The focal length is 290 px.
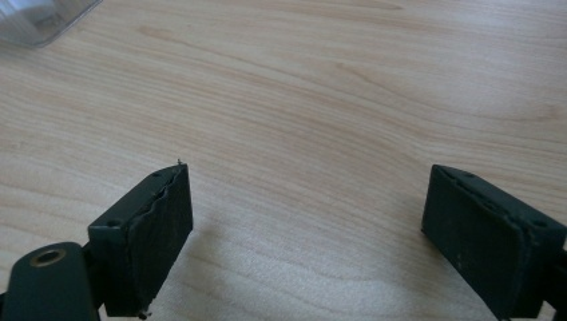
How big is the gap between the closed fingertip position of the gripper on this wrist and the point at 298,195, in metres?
0.008

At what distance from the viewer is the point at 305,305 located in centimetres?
9.3

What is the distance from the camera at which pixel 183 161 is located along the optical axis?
12.3 centimetres

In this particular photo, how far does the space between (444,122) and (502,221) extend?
7.7 cm

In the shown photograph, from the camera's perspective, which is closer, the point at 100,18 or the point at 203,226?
the point at 203,226

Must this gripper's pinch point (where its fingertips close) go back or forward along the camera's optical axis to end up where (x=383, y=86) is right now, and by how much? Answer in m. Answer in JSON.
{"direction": "forward", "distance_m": 0.028}

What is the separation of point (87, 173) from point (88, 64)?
0.230 feet

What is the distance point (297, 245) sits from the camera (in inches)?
4.06

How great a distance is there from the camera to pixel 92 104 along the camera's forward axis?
0.461 ft

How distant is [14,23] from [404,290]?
8.72 inches

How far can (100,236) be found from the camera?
0.188 feet

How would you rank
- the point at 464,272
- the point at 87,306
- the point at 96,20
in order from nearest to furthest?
1. the point at 87,306
2. the point at 464,272
3. the point at 96,20

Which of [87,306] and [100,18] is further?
[100,18]

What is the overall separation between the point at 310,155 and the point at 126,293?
8.1 centimetres

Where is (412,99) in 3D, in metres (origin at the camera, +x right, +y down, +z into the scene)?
(0.060, -0.028, 0.135)

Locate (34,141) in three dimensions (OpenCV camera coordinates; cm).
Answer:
(-11.3, -0.9, 13.1)

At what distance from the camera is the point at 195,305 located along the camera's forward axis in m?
0.094

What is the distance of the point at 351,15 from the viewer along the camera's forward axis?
0.555ft

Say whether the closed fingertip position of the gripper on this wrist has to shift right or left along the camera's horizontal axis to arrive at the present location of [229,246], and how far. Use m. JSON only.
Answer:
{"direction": "left", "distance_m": 0.028}

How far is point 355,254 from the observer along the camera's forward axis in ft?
0.330

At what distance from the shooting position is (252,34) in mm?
164

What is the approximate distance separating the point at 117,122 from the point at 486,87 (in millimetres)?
175

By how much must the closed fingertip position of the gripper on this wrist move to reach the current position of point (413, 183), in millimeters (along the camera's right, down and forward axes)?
(42, 3, 1)

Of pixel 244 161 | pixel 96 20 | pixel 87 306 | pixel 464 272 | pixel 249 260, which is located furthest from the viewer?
pixel 96 20

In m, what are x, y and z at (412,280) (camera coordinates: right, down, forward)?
(0.043, 0.040, 0.096)

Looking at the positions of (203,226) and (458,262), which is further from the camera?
(203,226)

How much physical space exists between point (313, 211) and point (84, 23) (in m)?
0.179
